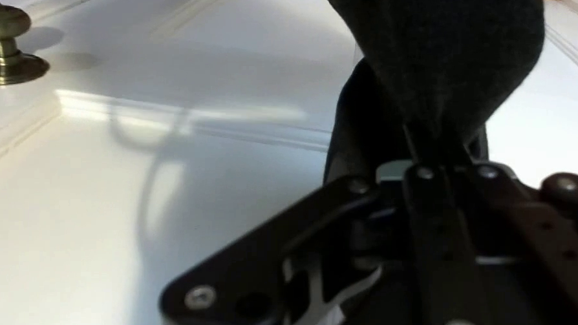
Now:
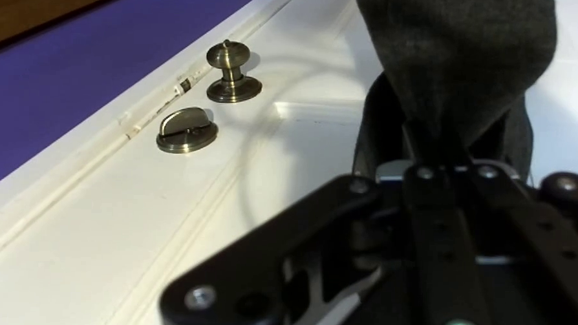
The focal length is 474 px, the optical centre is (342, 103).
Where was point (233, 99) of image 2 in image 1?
[1, 81]
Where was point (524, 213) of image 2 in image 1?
on the gripper
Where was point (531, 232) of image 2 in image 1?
on the gripper
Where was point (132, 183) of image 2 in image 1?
out of view
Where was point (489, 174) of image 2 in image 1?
on the gripper
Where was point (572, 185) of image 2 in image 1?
on the gripper
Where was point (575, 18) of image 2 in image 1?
hidden
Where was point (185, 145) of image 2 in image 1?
out of view
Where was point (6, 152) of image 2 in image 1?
out of view
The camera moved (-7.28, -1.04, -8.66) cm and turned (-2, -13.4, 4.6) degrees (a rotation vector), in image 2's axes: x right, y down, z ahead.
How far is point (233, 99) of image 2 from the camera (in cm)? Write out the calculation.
Same point in image 1: (1, 81)
Lens distortion: small
Without the rotation = (1, 81) rotated by (2, 13.4, -4.6) degrees = (146, 88)
Parallax in x = 146 - 233 = -87 px
Pixels from centre = 146 - 342 = -196 px
Depth = (focal length * move right - pixels from centre * move ahead) / parallax = (474 * (-7.28) - (-196) * (-8.66)) / (-87) = (-3450.72 - 1697.36) / (-87) = -5148.08 / (-87) = 59.2 cm
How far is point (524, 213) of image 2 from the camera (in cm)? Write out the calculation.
Same point in image 1: it moves with the camera, so can't triangulate
Estimated depth ≈ 10.2 cm
